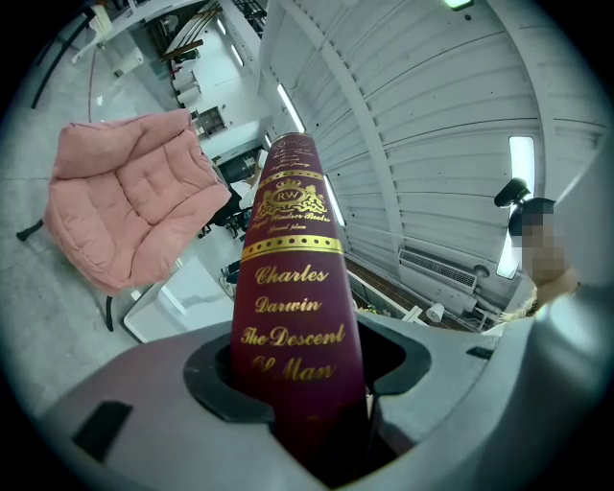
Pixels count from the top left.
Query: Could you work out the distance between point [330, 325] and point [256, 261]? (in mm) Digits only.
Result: 52
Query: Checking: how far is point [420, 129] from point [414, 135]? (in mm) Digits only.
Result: 104
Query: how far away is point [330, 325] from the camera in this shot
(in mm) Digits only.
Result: 63
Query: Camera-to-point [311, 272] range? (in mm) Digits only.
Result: 74
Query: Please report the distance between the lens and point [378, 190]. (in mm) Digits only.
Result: 2245
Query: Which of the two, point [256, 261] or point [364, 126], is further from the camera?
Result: point [364, 126]
